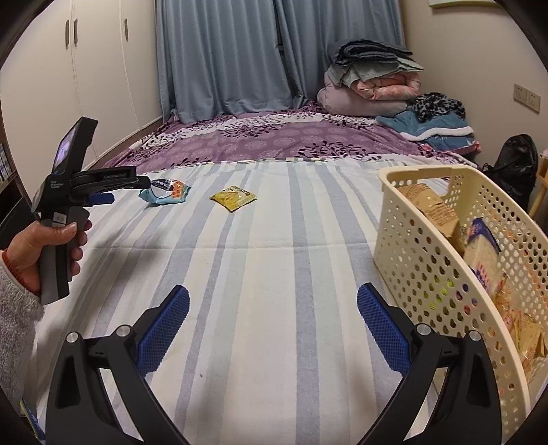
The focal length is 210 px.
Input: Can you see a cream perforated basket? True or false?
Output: true
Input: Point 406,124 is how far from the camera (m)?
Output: 0.918
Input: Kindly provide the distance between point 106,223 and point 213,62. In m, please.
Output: 1.359
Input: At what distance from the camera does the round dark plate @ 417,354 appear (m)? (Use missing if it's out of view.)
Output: missing
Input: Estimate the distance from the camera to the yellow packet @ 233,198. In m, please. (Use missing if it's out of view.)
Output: 0.345
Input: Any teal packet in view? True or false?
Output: true
